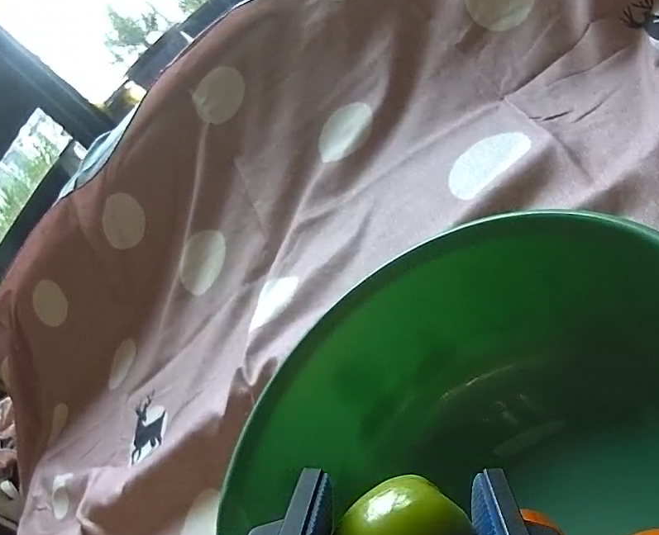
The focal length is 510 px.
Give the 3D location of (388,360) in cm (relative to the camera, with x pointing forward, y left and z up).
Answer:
(23.3, -2.7, -4.3)

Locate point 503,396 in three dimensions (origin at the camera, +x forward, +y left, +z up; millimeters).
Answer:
(215, -78, -58)

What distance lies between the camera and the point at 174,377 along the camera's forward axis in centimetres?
47.6

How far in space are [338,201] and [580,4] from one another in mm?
268

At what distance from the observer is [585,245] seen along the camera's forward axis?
0.160m

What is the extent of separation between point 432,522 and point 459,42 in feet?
1.402

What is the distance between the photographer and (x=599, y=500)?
15.9 cm

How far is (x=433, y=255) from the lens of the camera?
8.04 inches

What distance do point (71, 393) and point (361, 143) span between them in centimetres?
54.5

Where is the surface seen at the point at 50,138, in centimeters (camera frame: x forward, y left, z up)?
(117.7, 73.7, 36.4)

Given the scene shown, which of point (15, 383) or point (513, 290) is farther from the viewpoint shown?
point (15, 383)

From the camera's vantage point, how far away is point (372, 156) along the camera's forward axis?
44.6cm

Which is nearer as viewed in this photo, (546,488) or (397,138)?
(546,488)

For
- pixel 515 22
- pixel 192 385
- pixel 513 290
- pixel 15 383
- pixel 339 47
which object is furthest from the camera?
pixel 15 383

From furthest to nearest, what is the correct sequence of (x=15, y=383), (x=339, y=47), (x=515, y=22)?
1. (x=15, y=383)
2. (x=339, y=47)
3. (x=515, y=22)

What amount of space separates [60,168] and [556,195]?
1.301m

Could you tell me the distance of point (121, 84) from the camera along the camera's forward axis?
1.207 m

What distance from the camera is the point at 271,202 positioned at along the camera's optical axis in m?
0.495

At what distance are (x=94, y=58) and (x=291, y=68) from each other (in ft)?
2.983

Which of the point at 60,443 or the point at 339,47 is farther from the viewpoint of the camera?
the point at 60,443

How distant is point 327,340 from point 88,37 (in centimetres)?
126.4

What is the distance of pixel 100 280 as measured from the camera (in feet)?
2.069

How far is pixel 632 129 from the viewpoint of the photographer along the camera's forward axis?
0.277m
